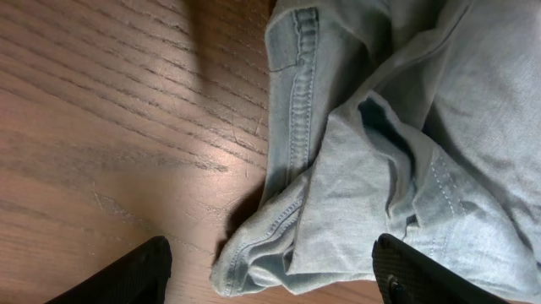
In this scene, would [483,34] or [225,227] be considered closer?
[483,34]

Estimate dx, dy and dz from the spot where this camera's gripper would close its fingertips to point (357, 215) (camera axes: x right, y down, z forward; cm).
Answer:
(4.1, -0.4, 3.4)

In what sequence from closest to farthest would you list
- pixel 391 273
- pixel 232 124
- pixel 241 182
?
pixel 391 273, pixel 232 124, pixel 241 182

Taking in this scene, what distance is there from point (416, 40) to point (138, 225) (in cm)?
16.8

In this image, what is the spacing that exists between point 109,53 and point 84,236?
4.67 inches

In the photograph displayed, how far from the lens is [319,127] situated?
123mm

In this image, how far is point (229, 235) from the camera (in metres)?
0.17

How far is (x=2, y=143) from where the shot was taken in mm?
127

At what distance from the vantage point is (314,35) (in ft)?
0.33

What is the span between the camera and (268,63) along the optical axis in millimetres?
111

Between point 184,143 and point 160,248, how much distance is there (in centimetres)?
5.8

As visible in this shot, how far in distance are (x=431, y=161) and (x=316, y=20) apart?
0.218ft

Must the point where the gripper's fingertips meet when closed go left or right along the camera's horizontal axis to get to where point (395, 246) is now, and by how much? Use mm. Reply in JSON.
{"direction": "right", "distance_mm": 38}

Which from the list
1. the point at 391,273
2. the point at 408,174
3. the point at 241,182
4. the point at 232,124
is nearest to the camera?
the point at 391,273

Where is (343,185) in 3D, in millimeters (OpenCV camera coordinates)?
(31, 14, 121)

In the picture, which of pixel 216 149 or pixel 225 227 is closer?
pixel 216 149

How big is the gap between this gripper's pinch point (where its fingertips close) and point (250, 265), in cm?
7.8

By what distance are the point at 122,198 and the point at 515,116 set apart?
0.630 feet

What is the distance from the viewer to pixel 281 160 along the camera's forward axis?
137 mm

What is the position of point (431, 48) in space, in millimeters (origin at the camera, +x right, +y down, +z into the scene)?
(53, -35, 92)

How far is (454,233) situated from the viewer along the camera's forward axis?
0.13 meters

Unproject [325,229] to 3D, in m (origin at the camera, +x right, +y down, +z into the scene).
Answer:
(0.026, 0.038, 0.135)

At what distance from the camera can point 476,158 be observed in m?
0.12

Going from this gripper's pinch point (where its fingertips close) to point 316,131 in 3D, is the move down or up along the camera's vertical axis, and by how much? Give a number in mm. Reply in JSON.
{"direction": "up", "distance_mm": 43}

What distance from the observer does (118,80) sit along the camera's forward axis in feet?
0.37

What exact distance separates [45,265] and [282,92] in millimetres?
194
